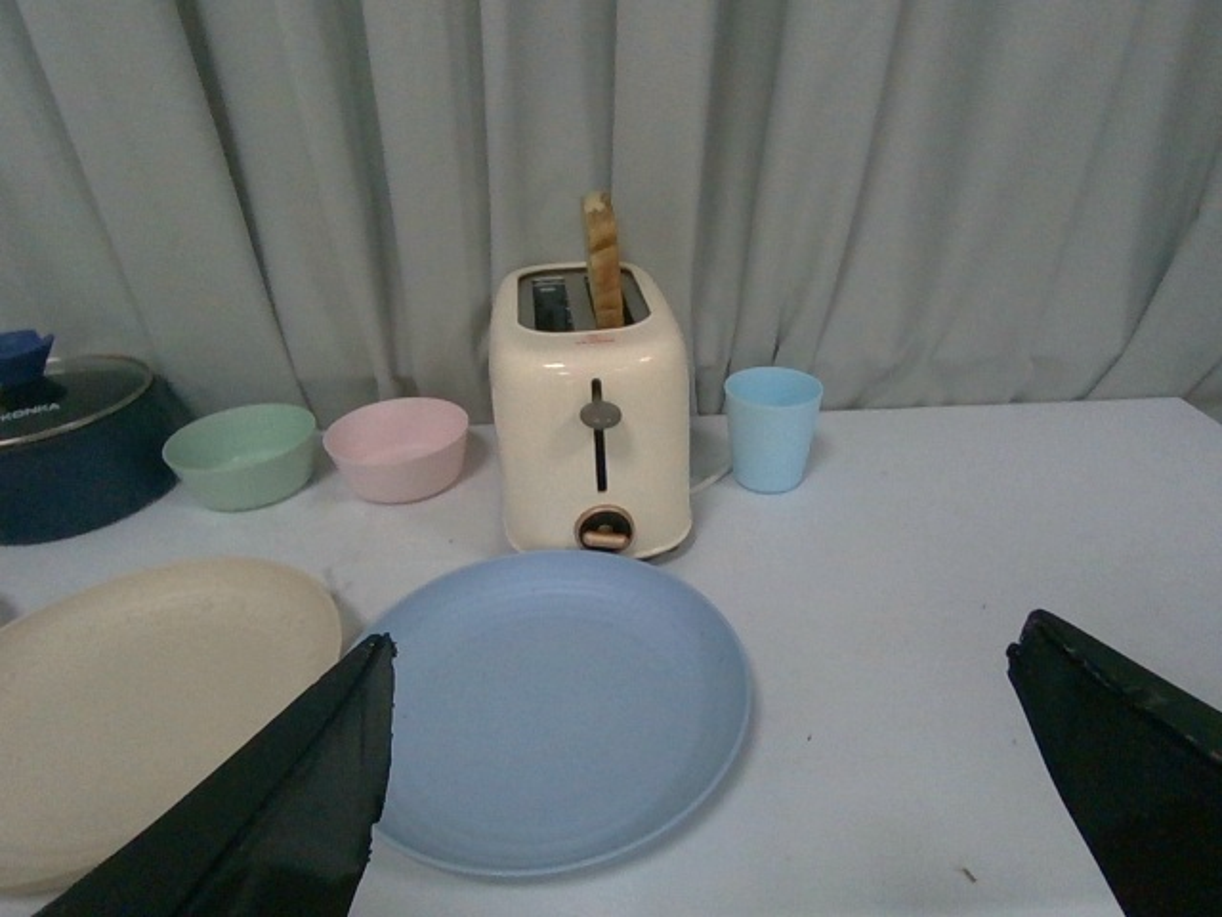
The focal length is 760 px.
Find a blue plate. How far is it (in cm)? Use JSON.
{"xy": [575, 686], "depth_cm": 43.6}
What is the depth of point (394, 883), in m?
0.342
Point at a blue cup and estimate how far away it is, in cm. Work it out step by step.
Position in the image: (770, 390)
Edges: (773, 367), (773, 491)
Size in the image = 491 - 367 = 124 px
Actual size ≈ 10.5 cm
Depth = focal length · actual size / size in the image = 760 · 10.5 / 124 = 64.4 cm
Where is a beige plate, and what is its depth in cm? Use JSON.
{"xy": [138, 679], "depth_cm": 45.0}
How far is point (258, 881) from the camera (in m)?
0.068
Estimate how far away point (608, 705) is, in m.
0.423
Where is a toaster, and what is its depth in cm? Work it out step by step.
Position in the image: (592, 402)
Edges: (494, 412), (688, 409)
Size in the image = √((688 - 494)² + (412 - 409)²) = 194 px
Actual size ≈ 12.5 cm
Depth = focal length · actual size / size in the image = 760 · 12.5 / 194 = 49.0 cm
